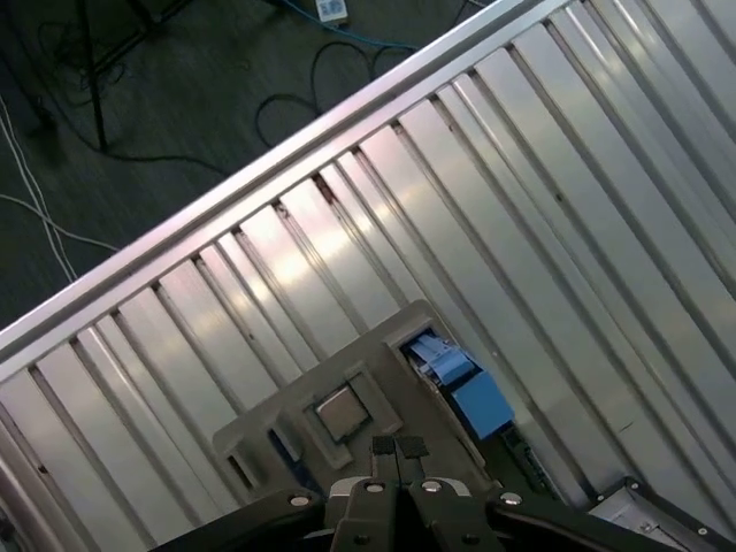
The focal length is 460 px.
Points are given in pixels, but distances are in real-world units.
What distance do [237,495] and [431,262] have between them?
0.25 meters

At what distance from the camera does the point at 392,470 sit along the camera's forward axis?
0.444 ft

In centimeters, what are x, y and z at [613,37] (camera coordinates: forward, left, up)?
(39.4, -21.7, 21.3)

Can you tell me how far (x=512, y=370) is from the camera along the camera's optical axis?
0.38 metres

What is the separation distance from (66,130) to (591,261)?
1.35m

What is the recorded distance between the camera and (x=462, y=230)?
382 millimetres

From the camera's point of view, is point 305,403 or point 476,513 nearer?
point 476,513

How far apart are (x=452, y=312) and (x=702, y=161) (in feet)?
0.83

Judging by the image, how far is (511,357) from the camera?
378mm

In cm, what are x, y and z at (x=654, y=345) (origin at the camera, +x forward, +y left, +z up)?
(38.3, -24.6, -5.5)

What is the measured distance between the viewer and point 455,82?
1.267 ft

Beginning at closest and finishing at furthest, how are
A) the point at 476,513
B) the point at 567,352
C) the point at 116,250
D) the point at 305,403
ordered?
the point at 476,513
the point at 305,403
the point at 567,352
the point at 116,250

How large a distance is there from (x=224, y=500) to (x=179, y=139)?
1.09 meters

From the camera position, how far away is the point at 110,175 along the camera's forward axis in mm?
1213

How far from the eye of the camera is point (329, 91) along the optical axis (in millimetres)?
1236

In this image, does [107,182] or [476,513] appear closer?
[476,513]

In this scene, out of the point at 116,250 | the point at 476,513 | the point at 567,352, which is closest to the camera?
the point at 476,513

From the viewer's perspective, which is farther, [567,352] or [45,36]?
[45,36]

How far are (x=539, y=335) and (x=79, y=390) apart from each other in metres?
0.38

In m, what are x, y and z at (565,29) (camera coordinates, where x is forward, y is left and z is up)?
(0.390, -0.173, 0.218)

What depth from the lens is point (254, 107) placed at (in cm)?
122.7

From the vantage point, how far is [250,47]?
1.23m

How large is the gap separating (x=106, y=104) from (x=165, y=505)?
1.20 meters
